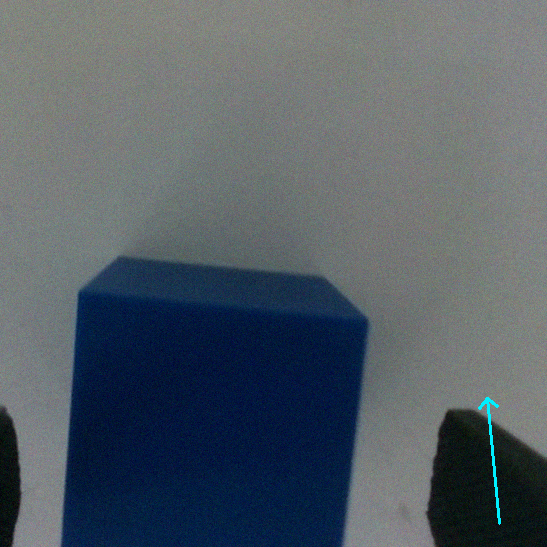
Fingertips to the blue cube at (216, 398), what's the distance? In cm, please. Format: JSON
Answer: {"estimate_cm": 2.0}
